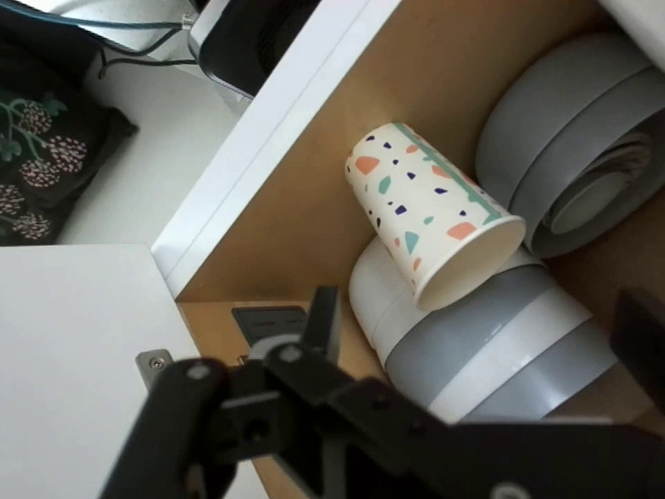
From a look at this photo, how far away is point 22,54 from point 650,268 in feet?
3.769

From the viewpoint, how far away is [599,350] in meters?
0.349

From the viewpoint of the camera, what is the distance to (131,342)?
0.325 metres

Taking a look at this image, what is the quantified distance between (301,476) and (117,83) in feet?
3.904

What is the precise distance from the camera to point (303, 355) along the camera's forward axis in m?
0.117

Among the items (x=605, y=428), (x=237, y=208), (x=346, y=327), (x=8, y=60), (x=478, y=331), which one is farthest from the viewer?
(x=8, y=60)

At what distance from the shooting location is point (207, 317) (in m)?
0.386

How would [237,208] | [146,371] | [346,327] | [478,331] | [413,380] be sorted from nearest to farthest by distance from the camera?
1. [146,371]
2. [237,208]
3. [478,331]
4. [413,380]
5. [346,327]

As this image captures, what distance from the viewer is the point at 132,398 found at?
0.299 meters

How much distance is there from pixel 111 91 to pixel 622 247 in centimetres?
106.5

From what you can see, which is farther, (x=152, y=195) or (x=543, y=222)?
(x=152, y=195)

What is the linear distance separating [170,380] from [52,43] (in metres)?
1.209

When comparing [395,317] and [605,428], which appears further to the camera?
[395,317]

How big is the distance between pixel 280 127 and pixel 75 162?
88.0 cm

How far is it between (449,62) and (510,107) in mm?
74

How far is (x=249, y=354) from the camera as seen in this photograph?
0.383 metres

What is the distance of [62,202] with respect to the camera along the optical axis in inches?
44.40

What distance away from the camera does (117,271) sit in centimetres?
35.9

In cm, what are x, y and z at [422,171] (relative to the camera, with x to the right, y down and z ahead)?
(5.8, -5.0, 31.8)

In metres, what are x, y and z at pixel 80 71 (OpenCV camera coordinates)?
(-0.552, -0.392, 1.180)

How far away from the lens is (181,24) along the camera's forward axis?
79.0 centimetres

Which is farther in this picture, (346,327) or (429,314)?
(346,327)

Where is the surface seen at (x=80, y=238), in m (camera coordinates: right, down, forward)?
(-0.555, -0.024, 1.189)
